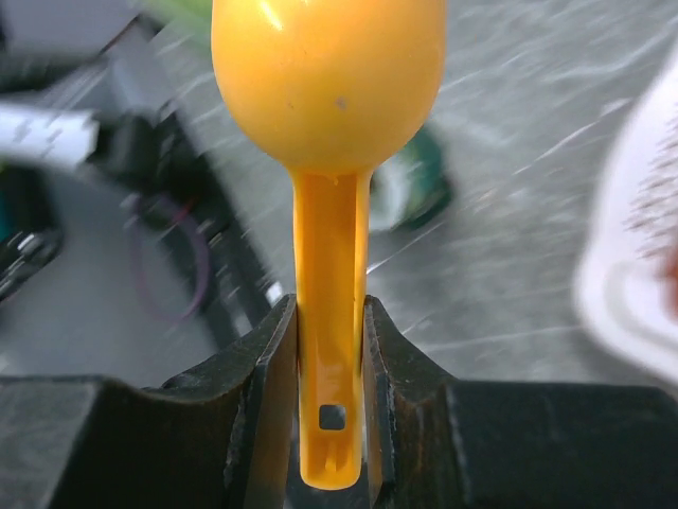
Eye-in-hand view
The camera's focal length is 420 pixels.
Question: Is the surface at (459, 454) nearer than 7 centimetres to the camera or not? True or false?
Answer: true

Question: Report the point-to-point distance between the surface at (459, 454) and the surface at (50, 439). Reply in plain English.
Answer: The segment joining the surface at (459, 454) and the surface at (50, 439) has a length of 3 centimetres.

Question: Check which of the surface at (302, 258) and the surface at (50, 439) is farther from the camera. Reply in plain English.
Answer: Between the surface at (302, 258) and the surface at (50, 439), the more distant from the lens is the surface at (302, 258).

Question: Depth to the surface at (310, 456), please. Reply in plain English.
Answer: Relative to the camera, the surface at (310, 456) sits at a depth of 14 centimetres.

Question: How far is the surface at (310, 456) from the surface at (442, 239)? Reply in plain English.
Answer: A string stretched from the surface at (310, 456) to the surface at (442, 239) would measure 35 centimetres.

